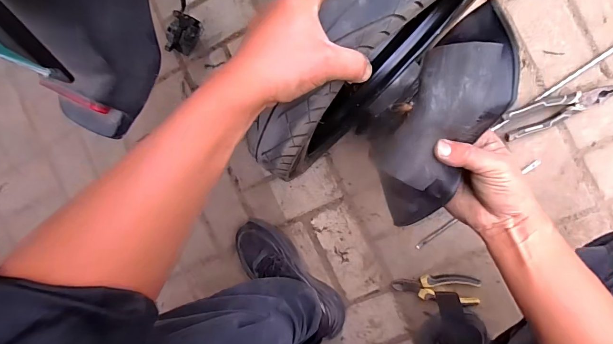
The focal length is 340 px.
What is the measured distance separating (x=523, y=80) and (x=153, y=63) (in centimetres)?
60.2

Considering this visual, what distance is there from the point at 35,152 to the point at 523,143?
1063 millimetres

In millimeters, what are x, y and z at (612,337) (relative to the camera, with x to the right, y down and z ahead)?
(234, 126, 259)

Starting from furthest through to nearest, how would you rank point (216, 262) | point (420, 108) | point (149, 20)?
point (216, 262) > point (149, 20) > point (420, 108)

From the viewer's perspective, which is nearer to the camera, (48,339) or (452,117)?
(48,339)

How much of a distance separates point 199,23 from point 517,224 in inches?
25.63

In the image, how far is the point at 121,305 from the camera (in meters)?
0.193

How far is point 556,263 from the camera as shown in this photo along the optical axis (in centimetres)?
28.8

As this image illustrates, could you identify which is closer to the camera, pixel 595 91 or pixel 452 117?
pixel 452 117

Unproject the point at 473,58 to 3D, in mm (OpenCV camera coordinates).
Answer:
(136, -93, 268)

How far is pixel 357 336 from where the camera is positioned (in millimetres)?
687

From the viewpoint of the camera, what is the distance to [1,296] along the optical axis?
0.171 metres

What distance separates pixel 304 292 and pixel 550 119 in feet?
1.676

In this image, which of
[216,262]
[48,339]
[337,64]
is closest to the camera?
[48,339]

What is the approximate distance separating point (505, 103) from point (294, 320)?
0.403 metres

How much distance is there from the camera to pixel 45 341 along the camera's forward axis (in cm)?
16.9

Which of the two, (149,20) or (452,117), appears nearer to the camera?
(452,117)

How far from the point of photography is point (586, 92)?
1.844 feet

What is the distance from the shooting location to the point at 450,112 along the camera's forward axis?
276 mm

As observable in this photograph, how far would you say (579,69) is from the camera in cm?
56.8

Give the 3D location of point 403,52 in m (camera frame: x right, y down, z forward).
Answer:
(0.098, -0.120, 0.330)

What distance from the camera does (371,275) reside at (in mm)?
674

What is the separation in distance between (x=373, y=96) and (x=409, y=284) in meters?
0.442
